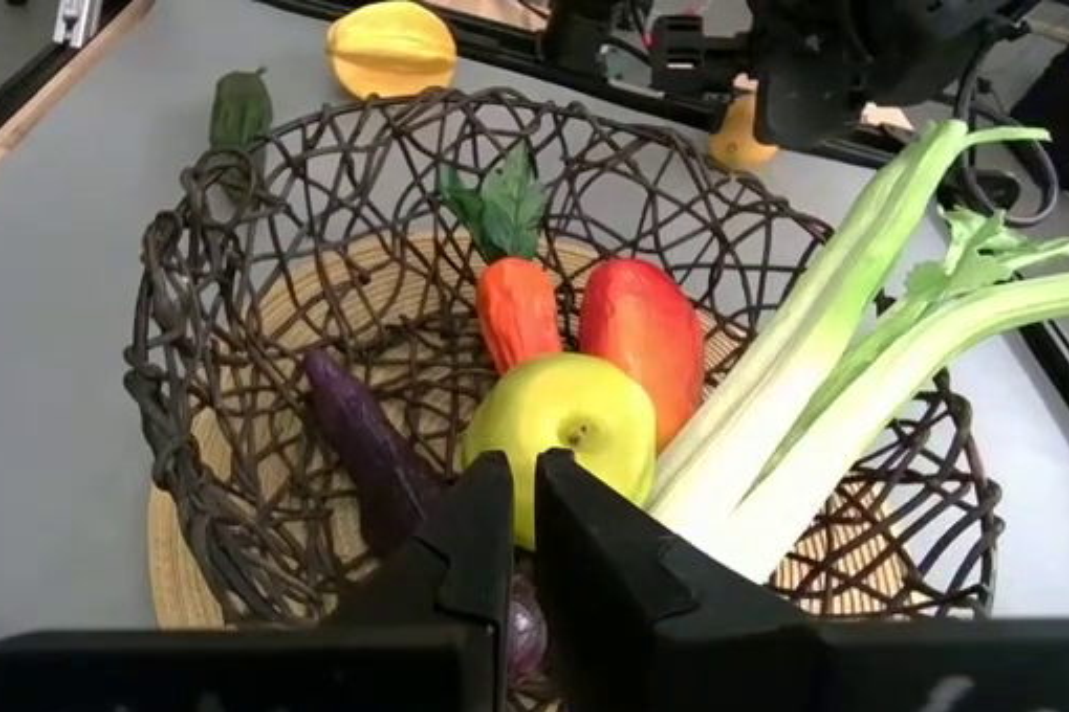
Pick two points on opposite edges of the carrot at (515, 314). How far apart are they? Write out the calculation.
True size ≈ 3.7 cm
Opposite edges: (481, 320), (555, 308)
Size in the image = √((555 - 481)² + (320 - 308)²) = 75 px
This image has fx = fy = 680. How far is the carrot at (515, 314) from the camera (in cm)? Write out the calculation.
Distance from the camera = focal length × true size / size in the image = 680 × 3.7 / 75 = 33.5 cm
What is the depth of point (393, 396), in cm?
33.6
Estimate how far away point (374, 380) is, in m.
0.342
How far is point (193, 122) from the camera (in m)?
0.445
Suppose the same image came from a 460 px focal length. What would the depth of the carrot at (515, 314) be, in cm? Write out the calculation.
Distance from the camera = focal length × true size / size in the image = 460 × 3.7 / 75 = 22.7 cm
